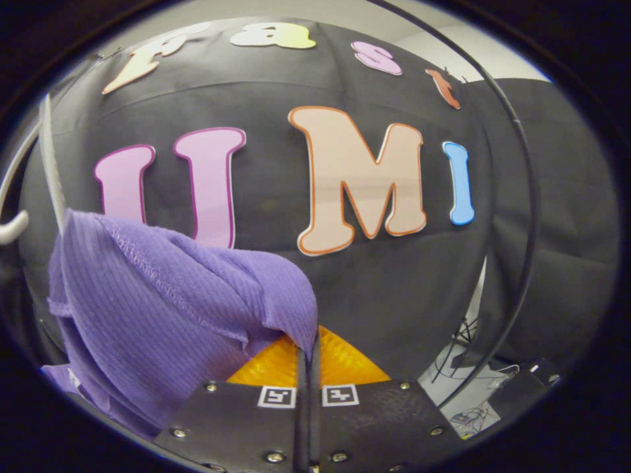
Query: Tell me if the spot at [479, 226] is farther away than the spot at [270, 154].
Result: Yep
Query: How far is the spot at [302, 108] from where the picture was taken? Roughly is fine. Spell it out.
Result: Thirty-one centimetres
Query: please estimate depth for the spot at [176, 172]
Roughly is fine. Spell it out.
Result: Twenty-eight centimetres
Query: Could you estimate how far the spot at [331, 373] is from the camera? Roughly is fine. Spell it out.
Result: Eight centimetres
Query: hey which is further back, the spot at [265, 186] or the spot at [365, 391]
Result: The spot at [265, 186]
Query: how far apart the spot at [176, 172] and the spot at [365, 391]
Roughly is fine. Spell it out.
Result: Thirty-nine centimetres
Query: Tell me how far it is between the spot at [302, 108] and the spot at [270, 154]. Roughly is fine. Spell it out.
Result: Eleven centimetres
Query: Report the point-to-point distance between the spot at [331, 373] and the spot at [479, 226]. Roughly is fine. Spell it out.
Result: Eighty-one centimetres
